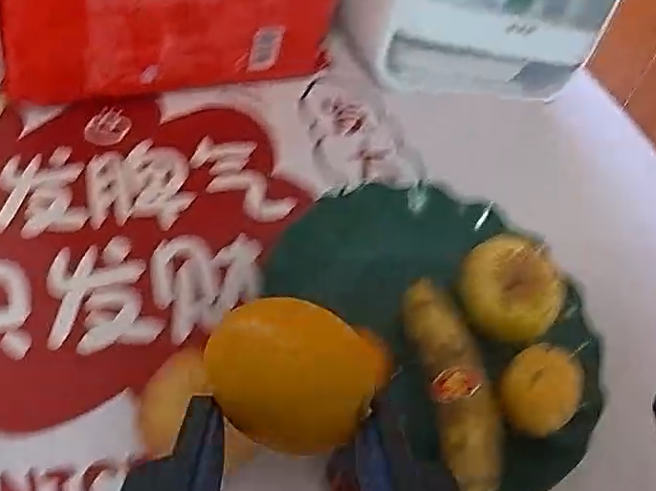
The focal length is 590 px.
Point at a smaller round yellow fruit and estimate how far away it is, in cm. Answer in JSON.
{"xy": [543, 390], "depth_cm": 31.3}
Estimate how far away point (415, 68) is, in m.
0.537
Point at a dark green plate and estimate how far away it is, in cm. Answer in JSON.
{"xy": [361, 242], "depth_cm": 40.1}
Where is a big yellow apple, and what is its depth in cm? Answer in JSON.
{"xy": [510, 285], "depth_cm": 35.1}
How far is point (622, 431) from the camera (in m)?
0.364
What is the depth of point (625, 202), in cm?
52.5
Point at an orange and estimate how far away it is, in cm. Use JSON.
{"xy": [295, 375], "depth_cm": 10.9}
